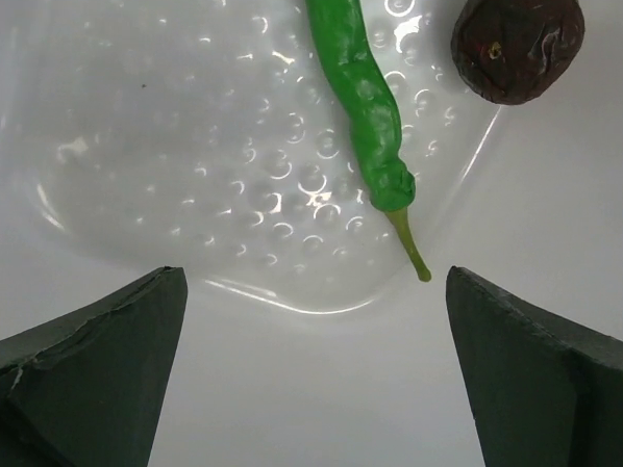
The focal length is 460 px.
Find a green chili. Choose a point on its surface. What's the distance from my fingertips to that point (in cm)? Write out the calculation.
Where the fingertips would meet: pixel (312, 278), depth: about 14.9 cm
Green chili: pixel (354, 77), depth: about 19.8 cm
Ahead = object depth - fingertip depth = 19.8 - 14.9 = 4.9 cm
Right of the fingertips: about 1.8 cm
Down from the fingertips: about -8.1 cm
Straight-line distance = sqrt(ahead^2 + right^2 + down^2) = sqrt(4.9^2 + 1.8^2 + (-8.1)^2) = 9.6 cm
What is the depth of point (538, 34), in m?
0.179
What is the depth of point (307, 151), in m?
0.223
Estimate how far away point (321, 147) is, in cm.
22.3
